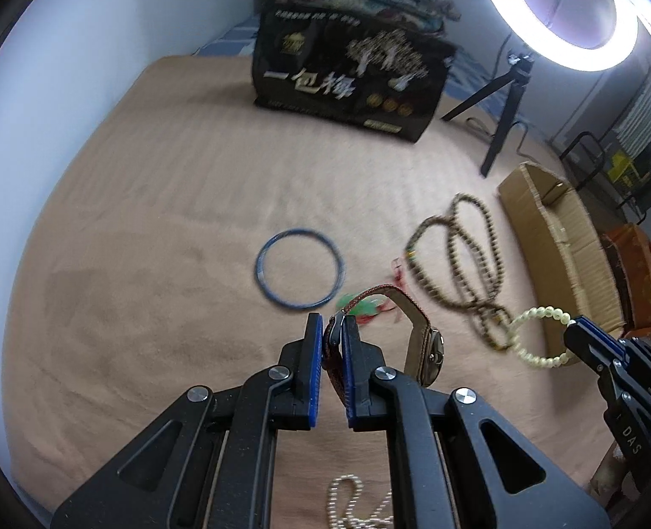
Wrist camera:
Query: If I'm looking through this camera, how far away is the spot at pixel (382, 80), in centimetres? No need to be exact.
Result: 25 centimetres
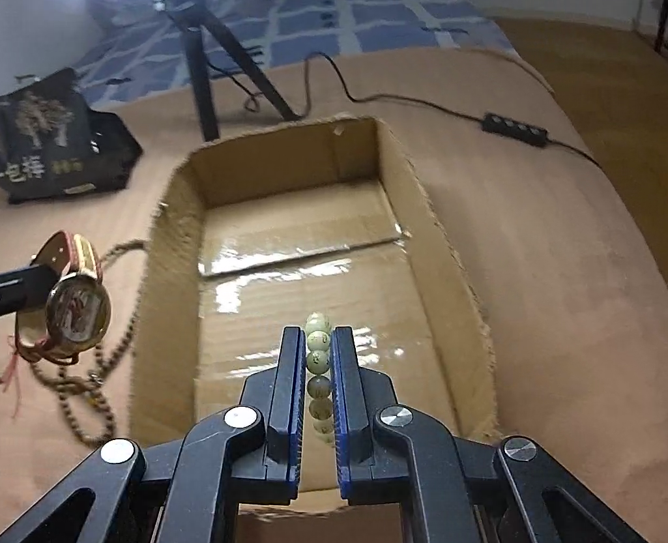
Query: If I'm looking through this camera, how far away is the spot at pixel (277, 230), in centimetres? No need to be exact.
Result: 31 centimetres
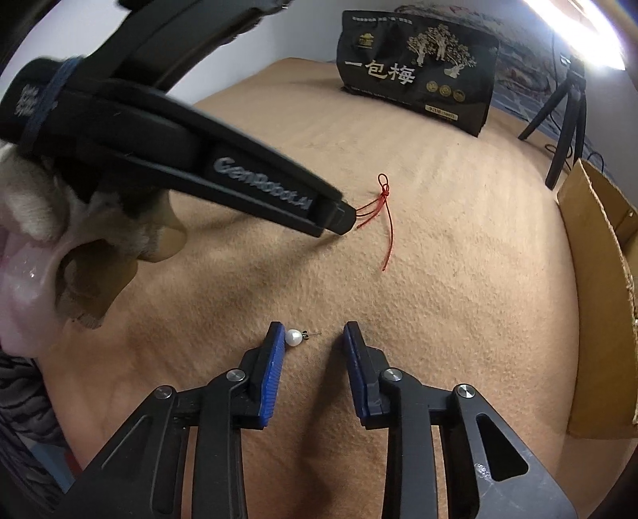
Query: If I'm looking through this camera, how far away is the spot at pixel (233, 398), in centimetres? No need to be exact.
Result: 7 centimetres
